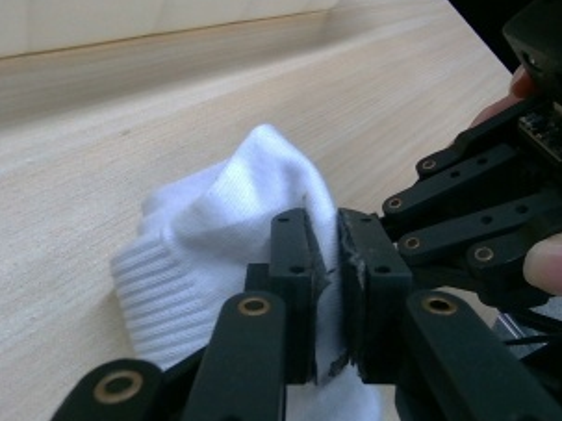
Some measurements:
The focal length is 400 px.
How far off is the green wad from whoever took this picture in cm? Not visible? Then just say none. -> none
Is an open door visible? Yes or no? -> no
Locate the ribbed cuff and estimate the distance from the camera (cm). Not visible? Then just say none. -> (151, 297), 9.4 centimeters
